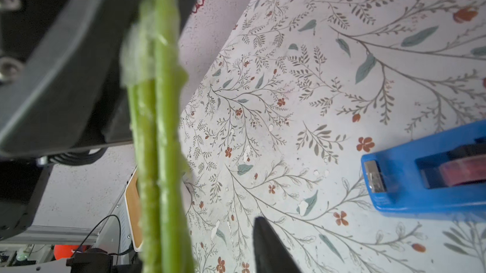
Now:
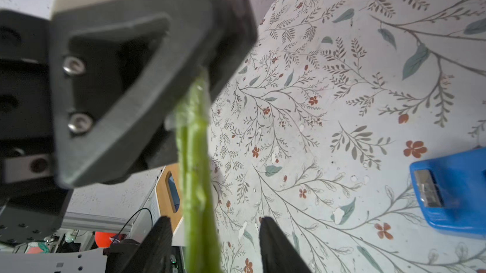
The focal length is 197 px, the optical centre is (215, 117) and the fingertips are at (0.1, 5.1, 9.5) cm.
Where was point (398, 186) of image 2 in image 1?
[352, 177]
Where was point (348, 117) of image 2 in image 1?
[311, 117]
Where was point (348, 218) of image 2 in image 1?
[311, 209]
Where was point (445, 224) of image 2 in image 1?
[387, 207]
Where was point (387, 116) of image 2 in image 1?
[343, 116]
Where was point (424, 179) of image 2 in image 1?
[372, 168]
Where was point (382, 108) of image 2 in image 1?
[339, 108]
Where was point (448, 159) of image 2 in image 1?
[390, 151]
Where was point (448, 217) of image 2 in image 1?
[389, 200]
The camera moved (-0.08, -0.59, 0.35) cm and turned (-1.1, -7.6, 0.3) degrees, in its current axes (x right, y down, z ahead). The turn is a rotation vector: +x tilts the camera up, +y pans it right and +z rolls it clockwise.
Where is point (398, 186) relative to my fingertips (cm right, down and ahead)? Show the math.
In image 1: (352, 177)
Lens distortion: small
With the camera's turn undone = (352, 177) rotated by (1.1, 7.6, -0.3) degrees = (394, 178)
Parallax in y = 178 - 186 = -8 px, too small to triangulate
Depth by eye ≈ 19.1 cm
Right of the camera ≈ 17.8 cm
Down from the camera ≈ 6.3 cm
Offset = (right, down, depth) - fingertips = (17.8, 6.3, 19.1) - (0.1, 5.1, 9.5) = (17.7, 1.2, 9.6) cm
Would closing now pinch that exact spot? no
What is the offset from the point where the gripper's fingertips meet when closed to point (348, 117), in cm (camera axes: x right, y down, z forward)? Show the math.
In image 1: (311, 117)
Lens distortion: small
With the camera's turn undone = (311, 117) rotated by (1.1, 7.6, -0.3) degrees = (346, 112)
Parallax in y = 112 - 117 = -5 px, too small to triangulate
Depth by eye ≈ 25.2 cm
Right of the camera = (x - centre x) * depth / focal length = (348 - 215) * 25.2 / 197 = 17.0 cm
Down from the camera = (y - centre y) * depth / focal length = (117 - 117) * 25.2 / 197 = 0.0 cm
Offset = (right, down, depth) - fingertips = (17.0, 0.0, 25.2) - (0.1, 5.1, 9.5) = (16.9, -5.1, 15.7) cm
Would closing now pinch that exact spot? no
